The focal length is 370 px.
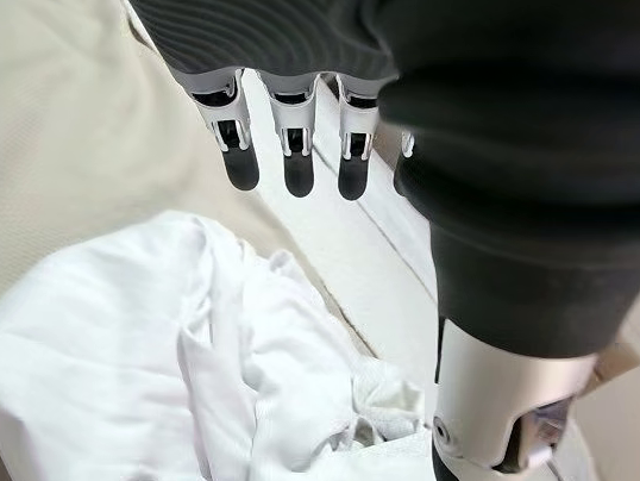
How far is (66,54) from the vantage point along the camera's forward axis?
343 millimetres

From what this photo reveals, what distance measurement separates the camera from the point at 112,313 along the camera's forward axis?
188 millimetres

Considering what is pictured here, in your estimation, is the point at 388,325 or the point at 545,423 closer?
the point at 545,423

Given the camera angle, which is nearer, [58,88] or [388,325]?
[58,88]

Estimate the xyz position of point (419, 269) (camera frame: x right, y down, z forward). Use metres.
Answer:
(0.213, 0.064, 0.788)

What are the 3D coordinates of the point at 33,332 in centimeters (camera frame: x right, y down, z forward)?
(-12.6, 4.1, 16.3)

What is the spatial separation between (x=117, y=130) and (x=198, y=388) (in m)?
0.24

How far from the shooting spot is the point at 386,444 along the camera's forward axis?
0.25 meters

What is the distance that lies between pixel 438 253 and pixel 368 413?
240 mm

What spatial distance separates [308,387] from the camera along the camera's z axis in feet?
0.81

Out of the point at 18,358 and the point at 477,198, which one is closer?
the point at 477,198

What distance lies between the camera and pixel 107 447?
15.9 cm

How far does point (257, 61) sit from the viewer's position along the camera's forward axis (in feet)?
0.29

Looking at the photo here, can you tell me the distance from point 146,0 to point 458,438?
10.6 cm

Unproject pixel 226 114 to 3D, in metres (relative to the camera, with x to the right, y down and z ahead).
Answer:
(-0.034, -0.045, 0.140)

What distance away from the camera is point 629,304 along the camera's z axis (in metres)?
0.06

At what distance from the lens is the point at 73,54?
0.35 meters

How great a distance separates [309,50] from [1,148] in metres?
0.25

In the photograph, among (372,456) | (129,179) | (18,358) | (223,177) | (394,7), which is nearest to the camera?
(394,7)

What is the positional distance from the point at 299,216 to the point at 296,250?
91 millimetres

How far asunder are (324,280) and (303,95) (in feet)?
0.99

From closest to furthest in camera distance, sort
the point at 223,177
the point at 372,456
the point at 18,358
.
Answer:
the point at 18,358, the point at 372,456, the point at 223,177

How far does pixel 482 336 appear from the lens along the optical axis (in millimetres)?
63
